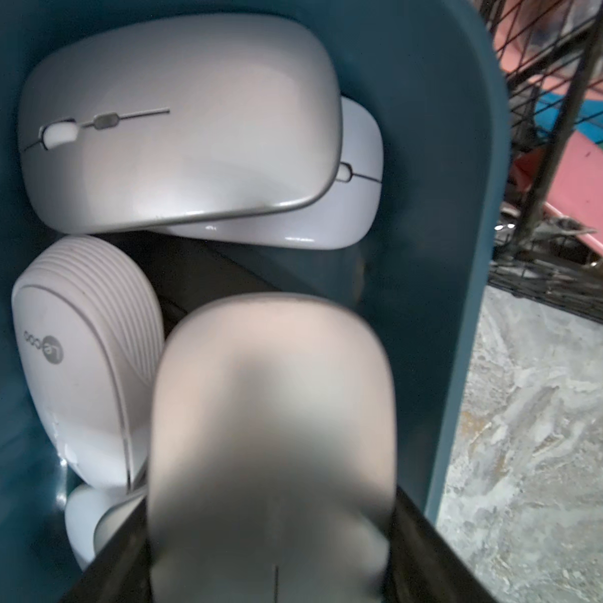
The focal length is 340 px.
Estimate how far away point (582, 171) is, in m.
0.124
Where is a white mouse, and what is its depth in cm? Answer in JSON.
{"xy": [87, 319], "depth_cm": 10.5}
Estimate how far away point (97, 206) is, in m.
0.105
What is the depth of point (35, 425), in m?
0.145
